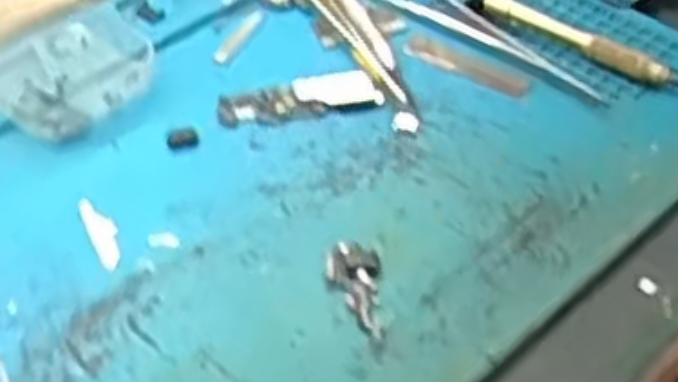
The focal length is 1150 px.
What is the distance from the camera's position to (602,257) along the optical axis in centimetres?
41.2

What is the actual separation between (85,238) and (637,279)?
0.19m

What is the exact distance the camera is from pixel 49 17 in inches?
19.50

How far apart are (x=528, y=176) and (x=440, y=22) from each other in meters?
0.10

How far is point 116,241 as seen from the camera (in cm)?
40.8

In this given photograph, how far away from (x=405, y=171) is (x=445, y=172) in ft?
0.05

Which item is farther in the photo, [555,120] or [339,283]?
[555,120]

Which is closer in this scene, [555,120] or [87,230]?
[87,230]

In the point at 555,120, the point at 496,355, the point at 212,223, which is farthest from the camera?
the point at 555,120

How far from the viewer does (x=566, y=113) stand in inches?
18.25

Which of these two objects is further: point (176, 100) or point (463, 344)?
point (176, 100)

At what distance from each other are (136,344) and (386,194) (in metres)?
0.11

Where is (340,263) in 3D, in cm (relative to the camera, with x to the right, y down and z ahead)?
(0.1, 2.5, 40.0)

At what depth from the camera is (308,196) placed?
427 mm

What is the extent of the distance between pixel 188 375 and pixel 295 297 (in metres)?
0.05

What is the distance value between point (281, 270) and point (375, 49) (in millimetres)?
124

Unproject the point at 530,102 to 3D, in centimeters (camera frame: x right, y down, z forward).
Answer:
(7.8, -3.6, 46.8)

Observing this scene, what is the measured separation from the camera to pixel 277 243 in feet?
1.34

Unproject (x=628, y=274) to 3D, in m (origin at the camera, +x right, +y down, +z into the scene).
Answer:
(0.101, 0.029, 0.403)

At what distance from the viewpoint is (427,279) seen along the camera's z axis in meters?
0.40

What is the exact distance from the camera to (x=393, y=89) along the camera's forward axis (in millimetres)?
469

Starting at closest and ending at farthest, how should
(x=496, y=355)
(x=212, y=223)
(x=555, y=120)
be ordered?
(x=496, y=355) → (x=212, y=223) → (x=555, y=120)

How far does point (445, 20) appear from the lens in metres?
0.51
